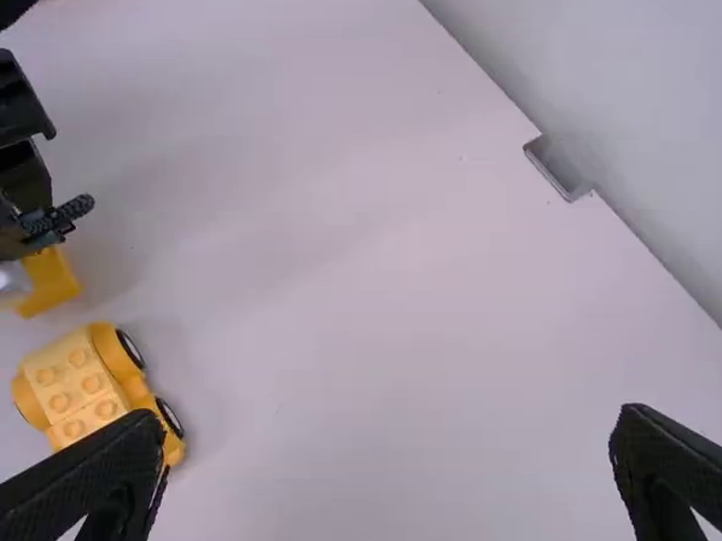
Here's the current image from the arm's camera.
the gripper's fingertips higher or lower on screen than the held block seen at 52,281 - Lower.
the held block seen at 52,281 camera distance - 28 cm.
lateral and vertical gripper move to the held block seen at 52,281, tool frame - Left 20 cm, down 6 cm.
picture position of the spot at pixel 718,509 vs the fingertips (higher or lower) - Lower.
